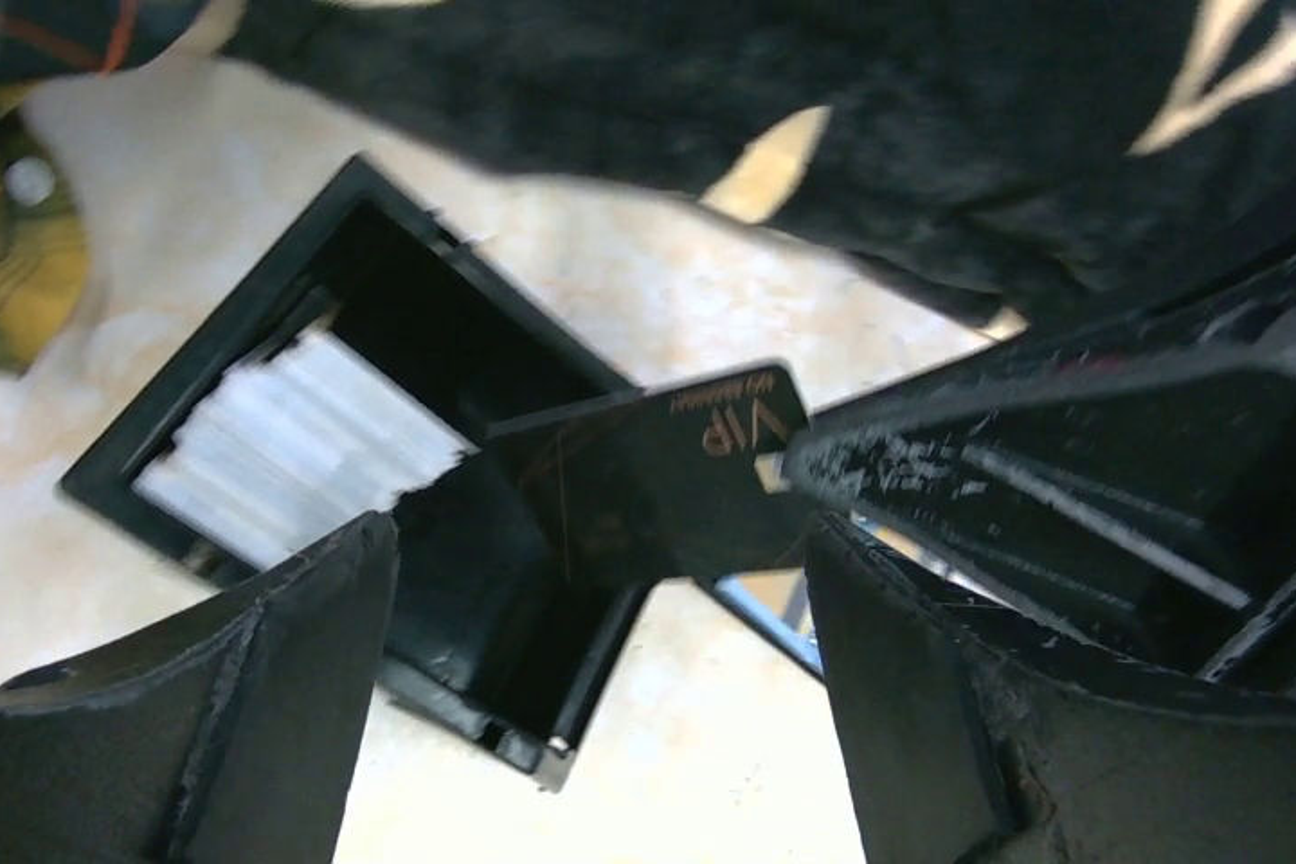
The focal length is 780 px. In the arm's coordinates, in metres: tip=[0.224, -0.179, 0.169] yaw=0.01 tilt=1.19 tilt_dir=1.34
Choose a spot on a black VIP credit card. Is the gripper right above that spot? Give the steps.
Black VIP credit card: at (630, 463)
Where the gripper would land: (372, 578)
Offset right in the image: about 0.022 m
Offset up in the image: about 0.020 m
Image right, in the arm's axes = (cos(yaw), sin(yaw)) = (cos(0.01), sin(0.01)) = (1.000, 0.010)
Image up, in the arm's axes = (-sin(yaw), cos(yaw)) = (-0.010, 1.000)
Move = offset right * image right + offset up * image up = 0.022 * (1.000, 0.010) + 0.020 * (-0.010, 1.000) = (0.022, 0.020) m
Goal = tip + move = (0.224, -0.179) + (0.022, 0.020) = (0.246, -0.159) m
Length of the move = sqrt(0.022^2 + 0.020^2) = 0.030 m
Lined up (within 0.02 m)? 0.030 >= 0.02, so no
